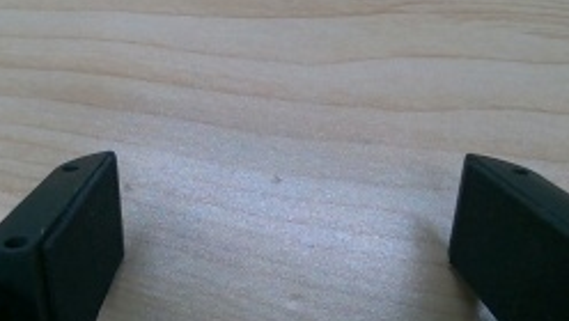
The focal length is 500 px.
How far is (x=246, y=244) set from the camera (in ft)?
0.34

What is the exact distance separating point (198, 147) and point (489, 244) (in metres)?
0.06

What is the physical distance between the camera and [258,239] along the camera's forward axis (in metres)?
0.10

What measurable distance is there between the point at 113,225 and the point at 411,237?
2.39 inches

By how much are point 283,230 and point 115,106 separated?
0.05 meters

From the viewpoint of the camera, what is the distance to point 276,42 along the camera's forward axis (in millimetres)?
132

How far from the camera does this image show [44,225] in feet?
0.20

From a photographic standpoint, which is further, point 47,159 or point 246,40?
point 246,40

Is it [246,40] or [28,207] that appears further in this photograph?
[246,40]

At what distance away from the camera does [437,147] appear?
119 millimetres

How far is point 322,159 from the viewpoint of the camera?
0.12m

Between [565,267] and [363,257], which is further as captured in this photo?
[363,257]

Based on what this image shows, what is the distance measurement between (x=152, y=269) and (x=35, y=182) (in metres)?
0.03

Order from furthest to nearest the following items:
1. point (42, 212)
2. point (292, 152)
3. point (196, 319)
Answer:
point (292, 152), point (196, 319), point (42, 212)

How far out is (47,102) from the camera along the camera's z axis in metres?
0.12

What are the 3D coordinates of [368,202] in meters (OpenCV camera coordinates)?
(0.018, 0.009, 0.110)

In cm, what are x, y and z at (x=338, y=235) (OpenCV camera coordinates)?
(1.1, 1.6, 10.6)

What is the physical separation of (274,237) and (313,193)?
1.3 cm

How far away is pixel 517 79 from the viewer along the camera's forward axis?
131mm

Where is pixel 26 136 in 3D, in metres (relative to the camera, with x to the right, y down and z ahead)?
(-0.060, -0.006, 0.112)

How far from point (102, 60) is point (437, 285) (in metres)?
0.10

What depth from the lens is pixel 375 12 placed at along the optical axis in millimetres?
139

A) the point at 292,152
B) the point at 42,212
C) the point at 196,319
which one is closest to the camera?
the point at 42,212
